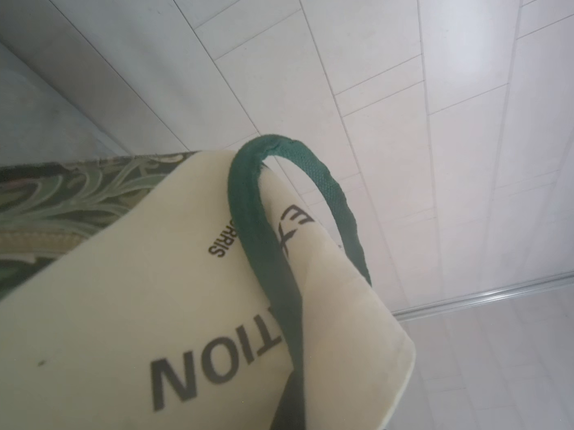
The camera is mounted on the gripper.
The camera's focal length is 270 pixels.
### what depth is pixel (315, 141) at
Give it in millimeters. A rough figure will do. Return JSON.
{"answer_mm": 465}

### I want the one farther from the camera, pixel (9, 113) or pixel (484, 405). Return JSON.
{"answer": "pixel (484, 405)"}

### Say how far pixel (315, 141) is from pixel (168, 93). Give it in millimeters. A rough figure will do. Return JSON.
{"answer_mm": 226}

